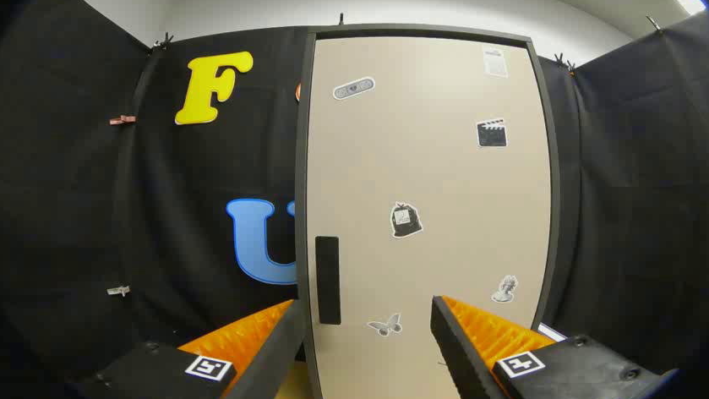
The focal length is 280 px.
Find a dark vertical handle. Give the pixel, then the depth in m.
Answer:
(327, 281), 0.360 m

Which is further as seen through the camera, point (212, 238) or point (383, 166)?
point (212, 238)

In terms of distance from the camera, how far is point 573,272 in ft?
2.944

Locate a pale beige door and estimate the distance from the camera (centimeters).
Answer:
(446,173), 34.3 centimeters

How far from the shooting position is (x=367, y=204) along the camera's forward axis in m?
0.356

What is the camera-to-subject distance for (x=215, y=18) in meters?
1.014

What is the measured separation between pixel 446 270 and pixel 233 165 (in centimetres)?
72.4

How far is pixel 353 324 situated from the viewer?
35.8cm

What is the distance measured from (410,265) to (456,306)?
21.6cm

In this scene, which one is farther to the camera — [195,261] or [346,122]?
[195,261]

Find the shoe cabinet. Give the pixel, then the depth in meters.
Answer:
(425,224), 0.347 meters

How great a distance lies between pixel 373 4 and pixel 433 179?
4.057 feet

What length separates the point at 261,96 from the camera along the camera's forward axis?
82.6 cm

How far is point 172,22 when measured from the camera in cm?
100.5

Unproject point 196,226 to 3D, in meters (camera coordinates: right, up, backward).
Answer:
(-0.517, -0.109, -0.801)

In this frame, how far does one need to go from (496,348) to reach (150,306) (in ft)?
3.864

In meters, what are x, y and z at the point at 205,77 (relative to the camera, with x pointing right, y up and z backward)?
(-0.561, 0.505, -0.825)

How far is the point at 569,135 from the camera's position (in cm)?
90.8

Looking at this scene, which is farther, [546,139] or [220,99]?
[220,99]

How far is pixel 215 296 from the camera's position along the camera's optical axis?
31.29 inches
